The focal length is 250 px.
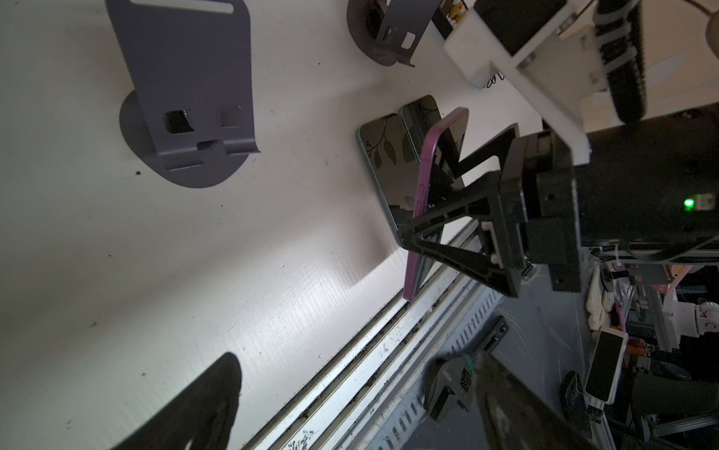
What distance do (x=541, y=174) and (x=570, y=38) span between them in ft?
0.186

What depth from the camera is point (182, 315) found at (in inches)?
7.38

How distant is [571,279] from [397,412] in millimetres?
236

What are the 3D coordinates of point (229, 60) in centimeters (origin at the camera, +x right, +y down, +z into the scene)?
(-7.2, -8.4, 13.9)

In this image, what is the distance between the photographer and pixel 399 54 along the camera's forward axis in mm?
298

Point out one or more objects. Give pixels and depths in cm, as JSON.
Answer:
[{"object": "purple-edged phone", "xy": [426, 186], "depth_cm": 15.9}]

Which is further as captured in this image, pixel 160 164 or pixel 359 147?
pixel 359 147

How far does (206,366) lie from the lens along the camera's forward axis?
7.58 inches

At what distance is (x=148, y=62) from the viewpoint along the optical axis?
0.118 meters

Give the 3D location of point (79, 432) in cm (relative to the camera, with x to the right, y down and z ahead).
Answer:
(-17.4, 12.1, 15.6)

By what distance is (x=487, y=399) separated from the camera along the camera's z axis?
3.31 inches

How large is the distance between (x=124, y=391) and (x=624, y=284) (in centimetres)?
107.3

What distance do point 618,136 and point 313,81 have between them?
0.243 m

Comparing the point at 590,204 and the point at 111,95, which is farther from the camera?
the point at 111,95

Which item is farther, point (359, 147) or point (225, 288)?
point (359, 147)

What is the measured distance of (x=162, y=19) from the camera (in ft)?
0.363

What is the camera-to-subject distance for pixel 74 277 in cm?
16.0

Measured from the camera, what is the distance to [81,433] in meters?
0.156
